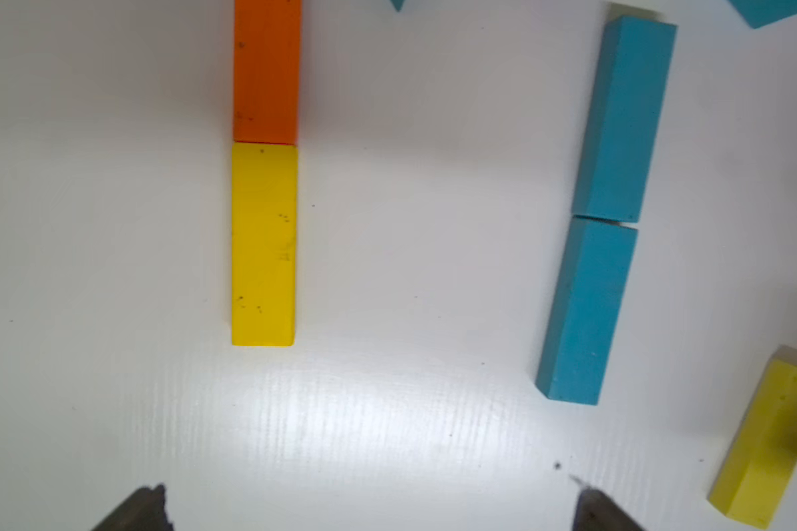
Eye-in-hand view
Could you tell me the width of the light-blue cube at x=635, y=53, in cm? Approximately 3.3 centimetres
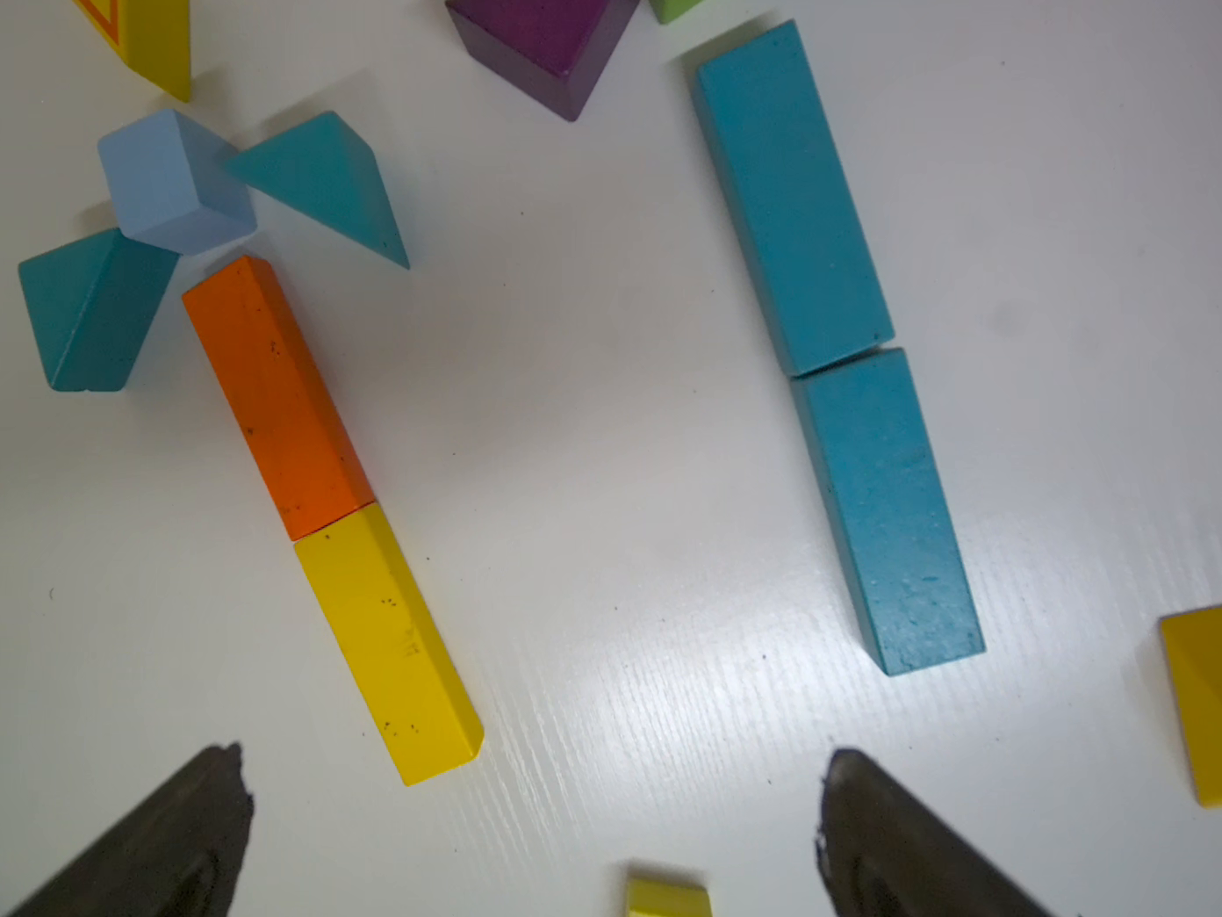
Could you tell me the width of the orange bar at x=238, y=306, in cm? Approximately 3.2 centimetres
